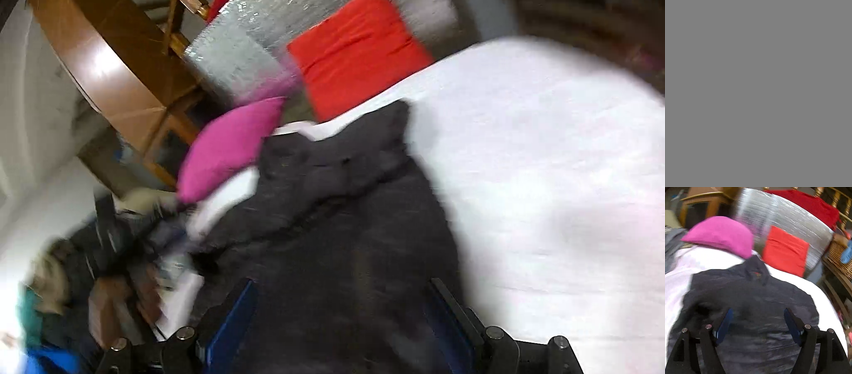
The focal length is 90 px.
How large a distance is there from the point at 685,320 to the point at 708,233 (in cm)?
36.9

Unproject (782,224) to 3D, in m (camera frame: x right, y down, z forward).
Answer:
(0.215, -0.503, 0.659)

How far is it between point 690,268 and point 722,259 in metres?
0.18

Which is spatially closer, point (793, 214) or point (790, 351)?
point (790, 351)

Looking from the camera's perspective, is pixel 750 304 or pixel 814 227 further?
pixel 814 227

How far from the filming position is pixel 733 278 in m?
0.35

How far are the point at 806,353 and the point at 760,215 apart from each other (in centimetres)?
85.9

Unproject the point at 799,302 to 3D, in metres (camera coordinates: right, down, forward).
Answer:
(0.173, 0.090, 0.336)

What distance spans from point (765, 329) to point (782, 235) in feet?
2.33

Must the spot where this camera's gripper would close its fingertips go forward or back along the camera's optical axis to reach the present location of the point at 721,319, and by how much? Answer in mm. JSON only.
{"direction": "back", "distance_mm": 50}

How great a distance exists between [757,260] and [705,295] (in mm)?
293

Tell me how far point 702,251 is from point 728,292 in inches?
11.11

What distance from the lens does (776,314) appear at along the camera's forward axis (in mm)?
250

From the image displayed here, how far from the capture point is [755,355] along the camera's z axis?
155mm

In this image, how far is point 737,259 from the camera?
409 millimetres

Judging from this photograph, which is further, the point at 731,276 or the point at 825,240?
the point at 825,240

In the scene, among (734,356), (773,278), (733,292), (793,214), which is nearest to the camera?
(734,356)

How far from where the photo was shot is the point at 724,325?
7.8 cm

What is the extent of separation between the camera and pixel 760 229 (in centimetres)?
70.8

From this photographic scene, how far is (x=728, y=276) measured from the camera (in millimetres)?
350

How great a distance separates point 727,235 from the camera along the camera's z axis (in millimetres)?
369

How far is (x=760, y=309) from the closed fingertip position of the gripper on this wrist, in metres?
0.13

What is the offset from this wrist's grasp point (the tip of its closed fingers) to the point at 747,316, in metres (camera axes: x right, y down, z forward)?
(-0.028, 0.053, 0.091)

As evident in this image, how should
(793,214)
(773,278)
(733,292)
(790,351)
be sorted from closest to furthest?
(790,351), (733,292), (773,278), (793,214)

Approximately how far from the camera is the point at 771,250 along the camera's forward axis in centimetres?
64.8

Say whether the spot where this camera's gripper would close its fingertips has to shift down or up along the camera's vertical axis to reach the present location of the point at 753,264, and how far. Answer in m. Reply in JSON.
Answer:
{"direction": "up", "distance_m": 0.115}

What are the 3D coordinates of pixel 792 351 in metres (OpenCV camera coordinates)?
(0.098, 0.201, 0.177)
